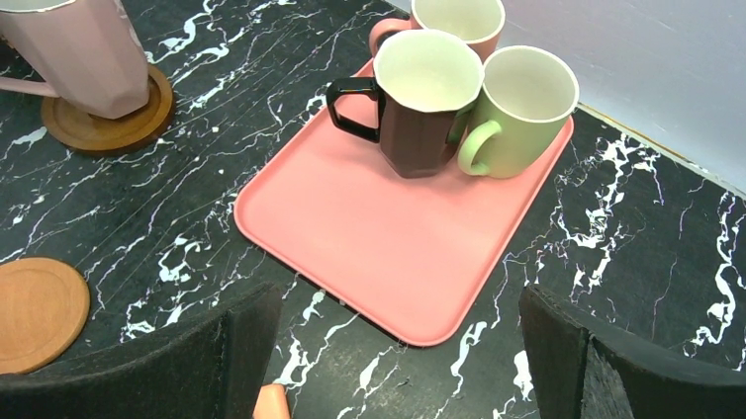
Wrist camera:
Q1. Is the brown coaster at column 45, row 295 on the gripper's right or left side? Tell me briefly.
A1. Easy: left.

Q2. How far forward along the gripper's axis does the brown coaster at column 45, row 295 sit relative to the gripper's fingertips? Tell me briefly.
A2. Close to 0.10 m.

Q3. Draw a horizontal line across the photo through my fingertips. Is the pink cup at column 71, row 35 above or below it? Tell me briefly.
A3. In the photo, the pink cup at column 71, row 35 is above the fingertips.

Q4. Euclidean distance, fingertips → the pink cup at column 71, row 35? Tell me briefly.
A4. Around 0.33 m to the pink cup at column 71, row 35.

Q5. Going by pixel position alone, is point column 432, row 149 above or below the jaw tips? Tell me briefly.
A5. Point column 432, row 149 appears above the jaw tips in the photo.

